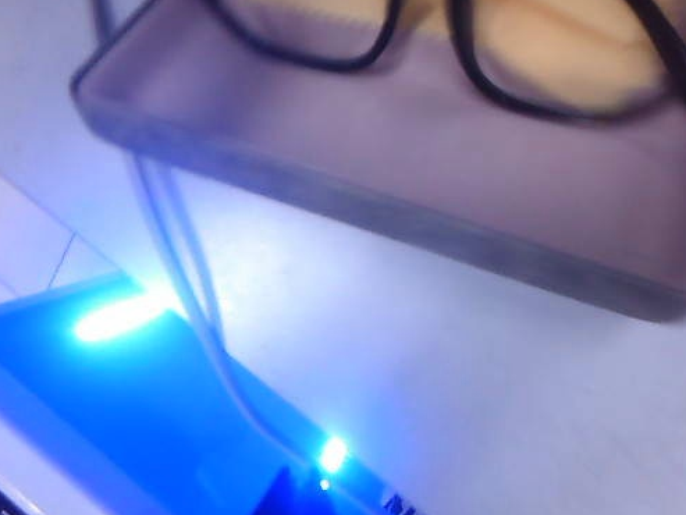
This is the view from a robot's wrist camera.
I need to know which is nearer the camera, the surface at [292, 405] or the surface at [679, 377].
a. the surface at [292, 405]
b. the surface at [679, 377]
b. the surface at [679, 377]

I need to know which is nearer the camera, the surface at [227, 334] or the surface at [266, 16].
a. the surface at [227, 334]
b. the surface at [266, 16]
b. the surface at [266, 16]

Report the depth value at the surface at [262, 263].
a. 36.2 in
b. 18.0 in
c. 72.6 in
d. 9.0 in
d. 9.0 in

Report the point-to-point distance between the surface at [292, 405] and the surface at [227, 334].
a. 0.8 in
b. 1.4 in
b. 1.4 in

